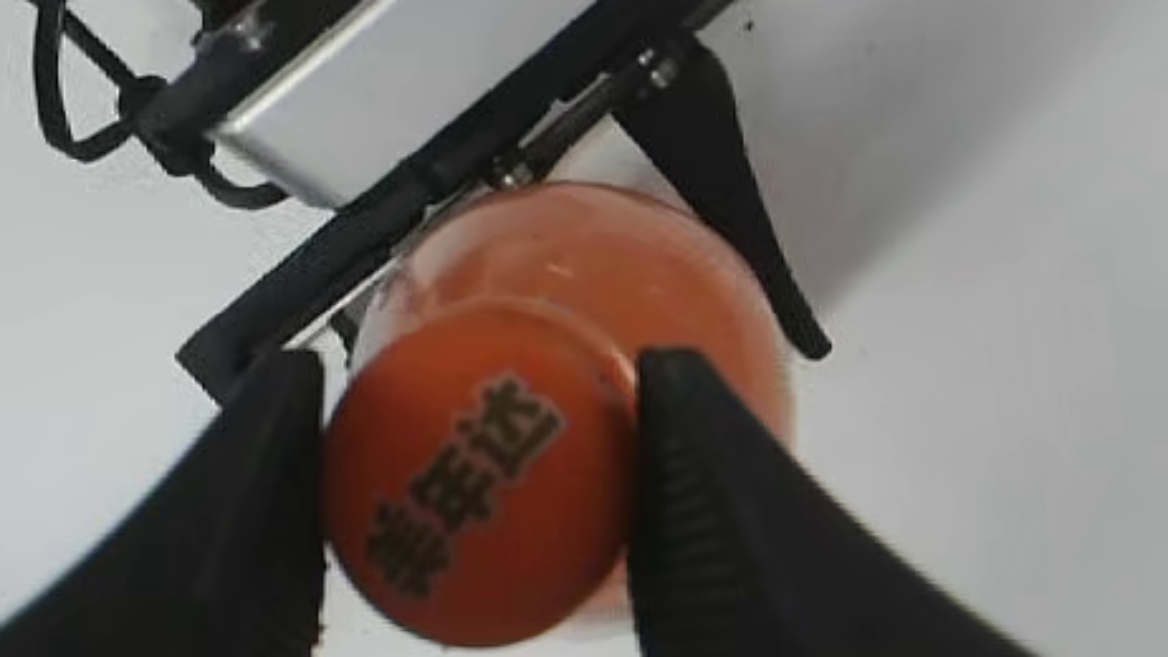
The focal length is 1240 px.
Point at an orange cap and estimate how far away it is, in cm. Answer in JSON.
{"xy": [481, 440], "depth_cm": 10.9}
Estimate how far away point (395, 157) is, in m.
0.233
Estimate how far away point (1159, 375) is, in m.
0.371
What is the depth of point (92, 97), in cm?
40.8
